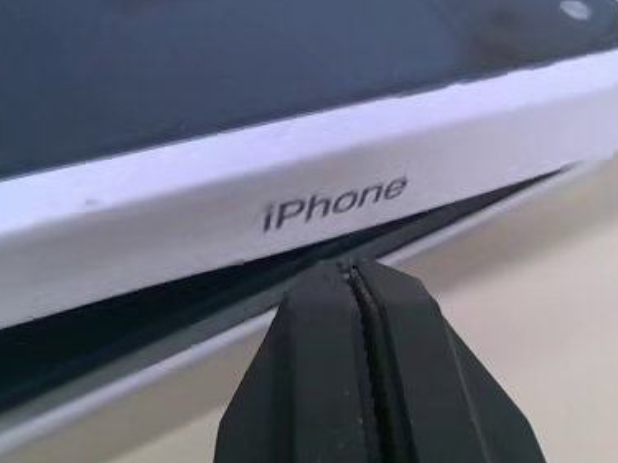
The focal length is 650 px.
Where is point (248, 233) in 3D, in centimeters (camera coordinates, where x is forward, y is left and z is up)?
(10.8, 1.0, 0.0)

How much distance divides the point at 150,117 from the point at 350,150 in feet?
0.101

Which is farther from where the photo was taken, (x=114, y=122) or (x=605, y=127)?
(x=605, y=127)

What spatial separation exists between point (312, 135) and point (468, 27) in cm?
4.4

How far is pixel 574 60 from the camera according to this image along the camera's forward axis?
0.125 metres

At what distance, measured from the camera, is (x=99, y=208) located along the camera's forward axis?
0.088 m

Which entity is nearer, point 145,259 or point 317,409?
point 317,409

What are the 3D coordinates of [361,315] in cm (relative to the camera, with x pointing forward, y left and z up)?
(8.0, -0.6, -1.0)

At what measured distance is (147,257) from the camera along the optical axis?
0.330ft

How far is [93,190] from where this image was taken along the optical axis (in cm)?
8.9

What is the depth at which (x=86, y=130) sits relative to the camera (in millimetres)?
94

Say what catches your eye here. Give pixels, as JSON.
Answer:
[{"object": "phone", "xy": [84, 346]}]

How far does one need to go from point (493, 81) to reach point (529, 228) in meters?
0.061

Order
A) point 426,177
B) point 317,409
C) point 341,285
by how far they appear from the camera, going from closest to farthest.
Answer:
point 317,409 < point 341,285 < point 426,177

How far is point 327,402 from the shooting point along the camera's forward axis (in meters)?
0.064

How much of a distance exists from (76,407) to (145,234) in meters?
0.049

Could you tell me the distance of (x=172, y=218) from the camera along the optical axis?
0.313 feet

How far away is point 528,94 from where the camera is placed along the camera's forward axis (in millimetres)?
116
